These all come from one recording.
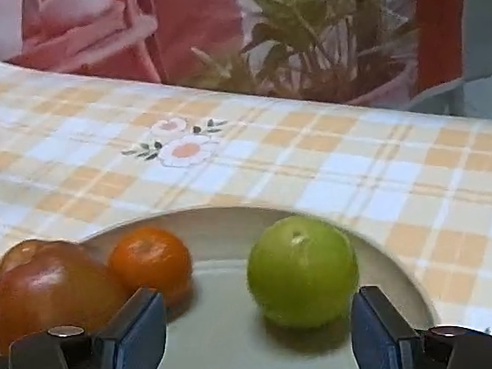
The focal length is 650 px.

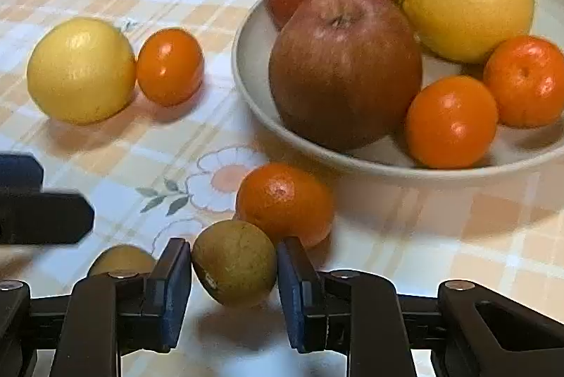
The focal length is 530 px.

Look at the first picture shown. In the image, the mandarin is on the left.
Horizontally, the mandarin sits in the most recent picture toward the left.
